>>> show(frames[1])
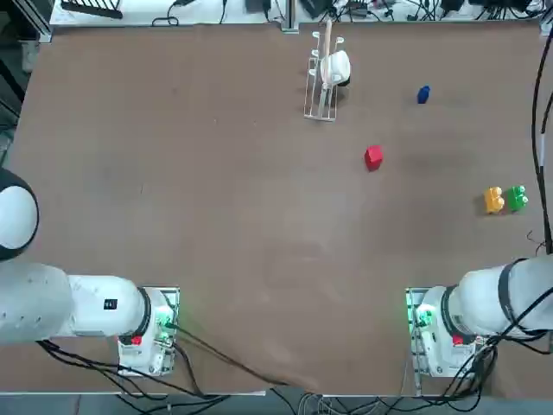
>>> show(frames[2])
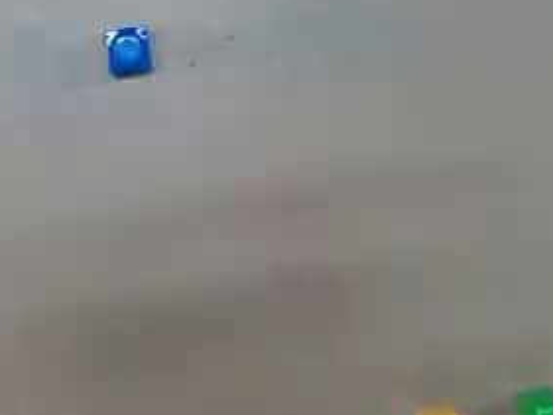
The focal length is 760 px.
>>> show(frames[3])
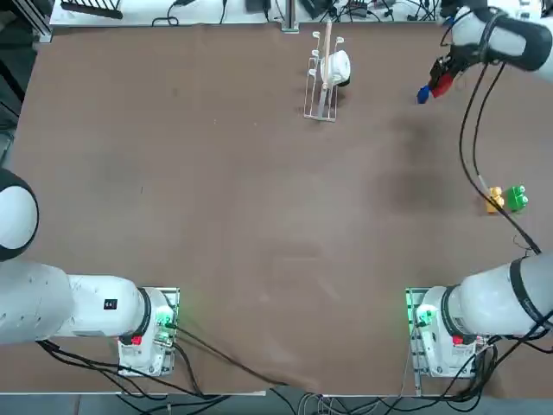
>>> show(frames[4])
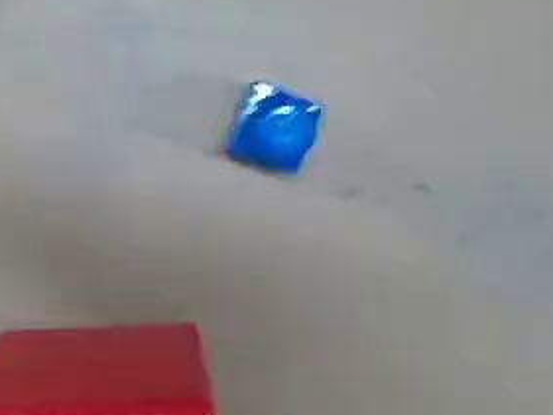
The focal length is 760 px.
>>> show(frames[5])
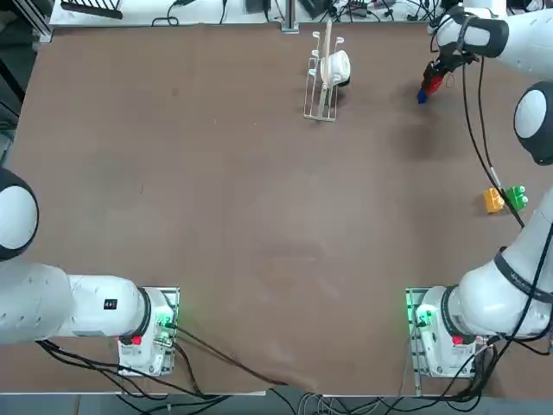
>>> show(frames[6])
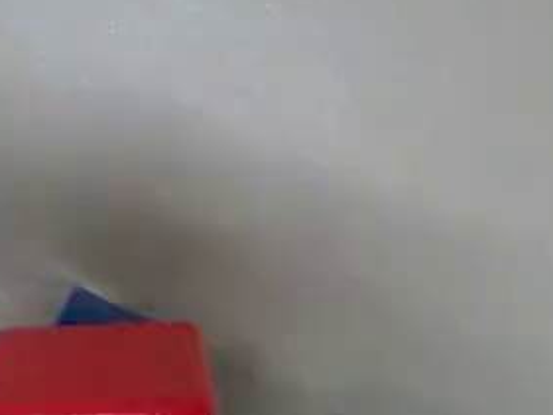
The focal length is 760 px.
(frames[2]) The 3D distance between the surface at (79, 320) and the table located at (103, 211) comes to 4 inches.
